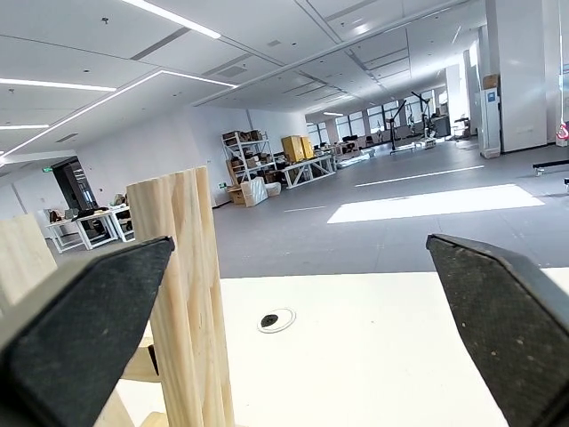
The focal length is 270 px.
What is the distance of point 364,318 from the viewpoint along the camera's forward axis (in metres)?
0.358

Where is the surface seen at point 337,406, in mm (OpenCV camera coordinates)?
(38, 168, 253)

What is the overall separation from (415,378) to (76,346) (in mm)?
284

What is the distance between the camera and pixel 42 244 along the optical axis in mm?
182

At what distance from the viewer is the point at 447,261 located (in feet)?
0.280

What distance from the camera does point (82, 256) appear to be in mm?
65

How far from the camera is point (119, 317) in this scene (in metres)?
0.070

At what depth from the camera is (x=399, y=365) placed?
0.277 meters

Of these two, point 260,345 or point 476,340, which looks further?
point 260,345

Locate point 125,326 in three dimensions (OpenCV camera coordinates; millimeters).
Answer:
(-46, 27, 73)

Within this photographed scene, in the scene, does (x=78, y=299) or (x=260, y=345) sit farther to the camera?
(x=260, y=345)

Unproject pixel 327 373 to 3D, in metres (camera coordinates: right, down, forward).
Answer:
(0.034, 0.158, 0.291)

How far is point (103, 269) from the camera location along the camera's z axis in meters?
0.065

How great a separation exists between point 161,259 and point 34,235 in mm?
156

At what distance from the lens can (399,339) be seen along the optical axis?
12.17 inches

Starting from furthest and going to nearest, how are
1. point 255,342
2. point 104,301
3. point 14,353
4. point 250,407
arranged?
point 255,342 > point 250,407 > point 104,301 > point 14,353

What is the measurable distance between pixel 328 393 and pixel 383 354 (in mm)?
73

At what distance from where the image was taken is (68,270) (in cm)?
6.1

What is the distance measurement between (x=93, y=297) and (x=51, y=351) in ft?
0.044

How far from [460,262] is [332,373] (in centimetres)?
25.7

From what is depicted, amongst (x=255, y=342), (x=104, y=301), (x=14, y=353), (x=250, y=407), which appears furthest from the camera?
(x=255, y=342)

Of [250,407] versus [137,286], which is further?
[250,407]

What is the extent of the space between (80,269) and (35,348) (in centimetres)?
1.8
